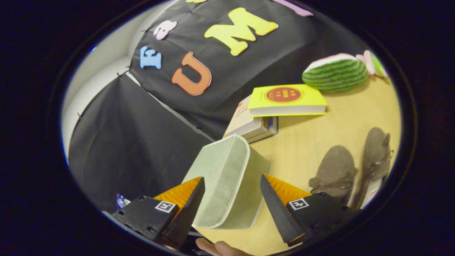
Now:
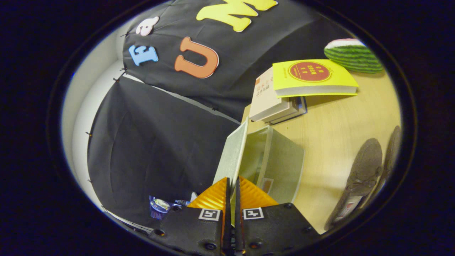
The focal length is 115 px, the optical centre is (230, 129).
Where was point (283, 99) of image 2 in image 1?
[255, 118]
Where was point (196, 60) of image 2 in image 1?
[191, 77]
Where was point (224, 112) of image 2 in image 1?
[206, 132]
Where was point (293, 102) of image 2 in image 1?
[264, 122]
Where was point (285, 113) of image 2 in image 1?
[257, 133]
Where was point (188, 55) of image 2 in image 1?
[186, 70]
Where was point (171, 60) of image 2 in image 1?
[171, 72]
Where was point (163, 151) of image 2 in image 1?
[140, 156]
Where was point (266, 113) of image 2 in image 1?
[239, 131]
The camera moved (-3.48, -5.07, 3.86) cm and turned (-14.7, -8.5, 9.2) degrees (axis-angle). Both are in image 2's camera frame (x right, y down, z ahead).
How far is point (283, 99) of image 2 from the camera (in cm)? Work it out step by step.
In image 1: (255, 118)
Lens distortion: too large to triangulate
Estimated depth ≈ 30.3 cm
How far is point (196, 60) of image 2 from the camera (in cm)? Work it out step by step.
In image 1: (191, 77)
Lens distortion: too large to triangulate
Estimated depth ≈ 57.8 cm
